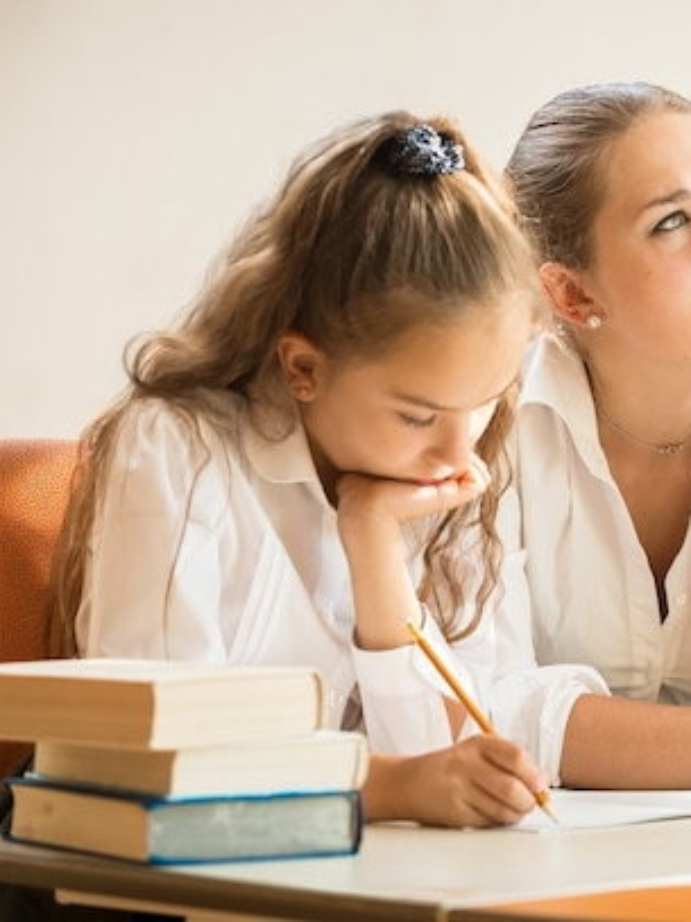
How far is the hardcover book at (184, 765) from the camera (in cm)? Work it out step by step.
Edge pixels: (37, 774), (368, 759)
Physical span ≈ 21.1 cm
Span in the image = √((368 − 37)² + (774 − 759)²) = 331 px
Focal length ≈ 3320 px
Depth = focal length × physical span / span in the image = 3320 × 21.1 / 331 = 211.6 cm
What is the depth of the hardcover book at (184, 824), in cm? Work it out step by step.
Edge pixels: (8, 815), (362, 835)
Physical span ≈ 22.4 cm
Span in the image = √((362 − 8)² + (835 − 815)²) = 355 px
Depth = focal length × physical span / span in the image = 3320 × 22.4 / 355 = 209.5 cm
